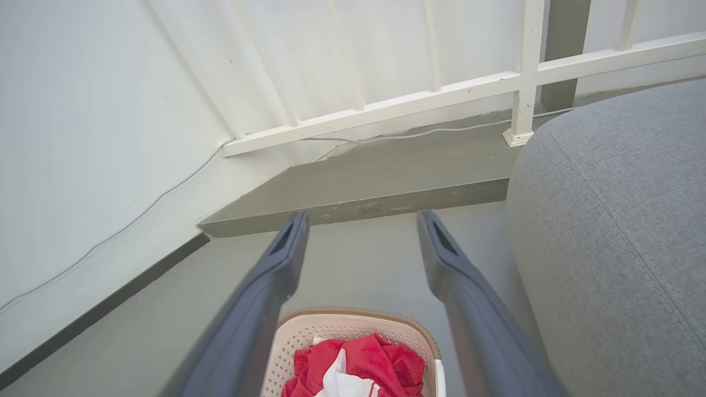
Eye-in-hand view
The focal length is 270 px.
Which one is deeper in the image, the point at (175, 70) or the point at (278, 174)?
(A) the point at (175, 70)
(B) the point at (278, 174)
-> (B)
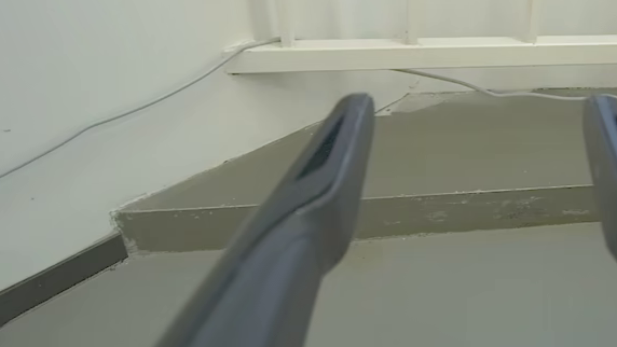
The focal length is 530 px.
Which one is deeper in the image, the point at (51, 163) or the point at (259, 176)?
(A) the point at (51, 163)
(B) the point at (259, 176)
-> (B)
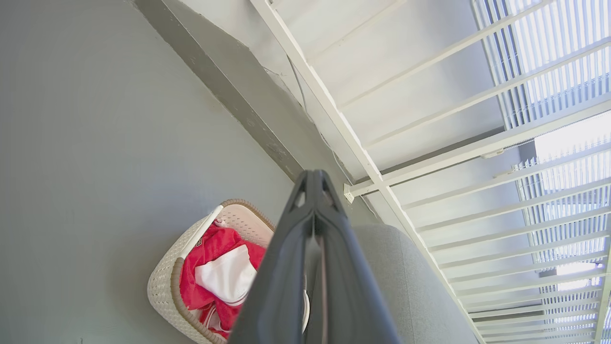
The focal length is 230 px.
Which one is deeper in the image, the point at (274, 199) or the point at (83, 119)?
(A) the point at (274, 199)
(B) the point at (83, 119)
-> (A)
